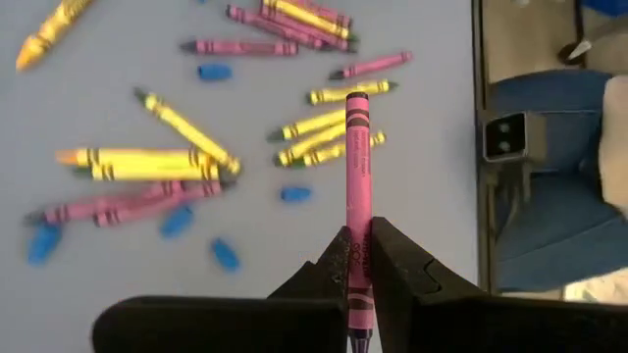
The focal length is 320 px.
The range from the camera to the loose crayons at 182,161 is 21.9cm.
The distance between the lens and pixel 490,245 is 31.2cm.
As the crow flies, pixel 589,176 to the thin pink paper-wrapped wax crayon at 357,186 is 80.3cm.
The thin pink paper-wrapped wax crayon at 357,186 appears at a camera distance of 10.3cm.
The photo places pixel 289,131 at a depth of 24.8cm.
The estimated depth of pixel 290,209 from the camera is 24.6cm.
